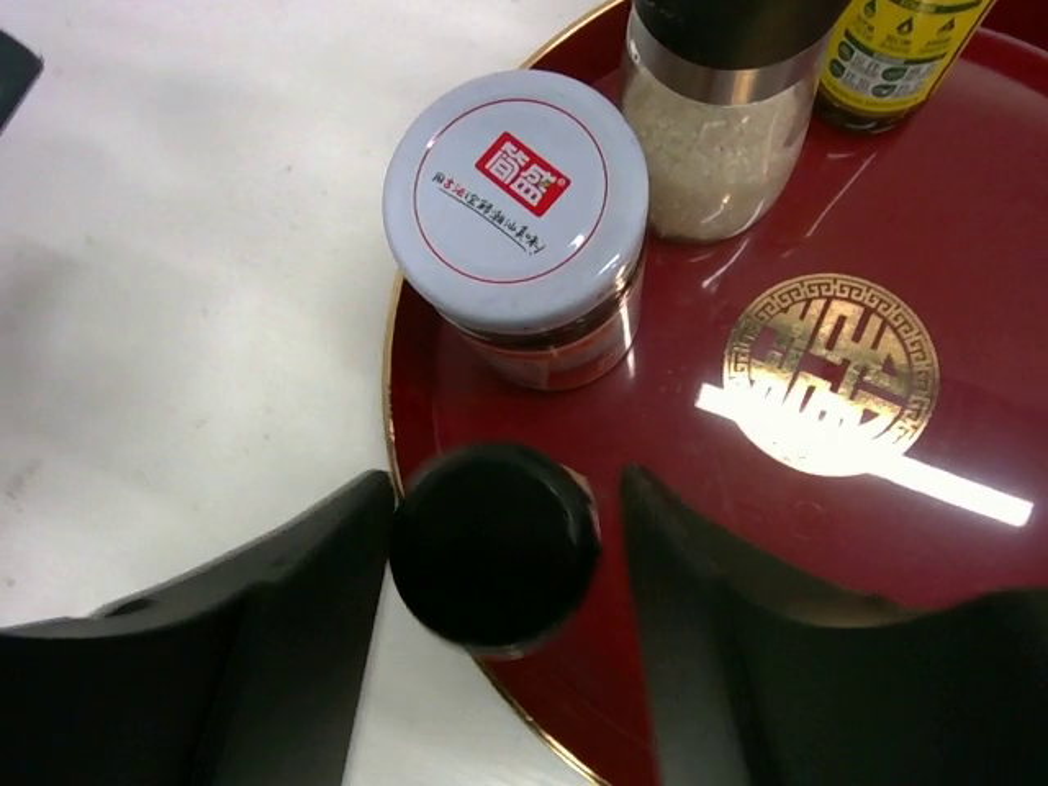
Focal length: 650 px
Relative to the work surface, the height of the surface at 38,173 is 0.0 centimetres.
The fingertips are 8.5 centimetres off the work surface.
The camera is 23.3 centimetres above the work surface.
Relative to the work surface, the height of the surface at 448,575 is 10.8 centimetres.
